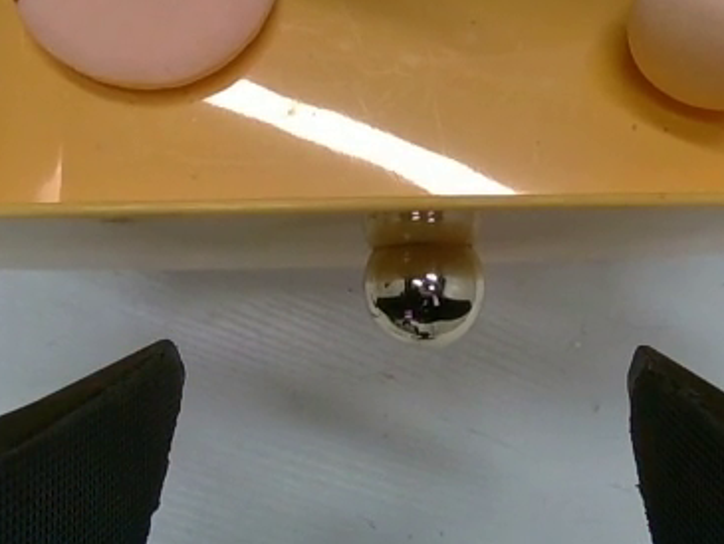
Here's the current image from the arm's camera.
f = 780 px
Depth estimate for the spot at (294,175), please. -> 182 millimetres
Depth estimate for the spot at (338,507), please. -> 276 millimetres
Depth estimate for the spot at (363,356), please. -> 280 millimetres
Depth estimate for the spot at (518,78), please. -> 186 millimetres
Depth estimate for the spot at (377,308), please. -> 145 millimetres
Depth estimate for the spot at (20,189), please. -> 181 millimetres
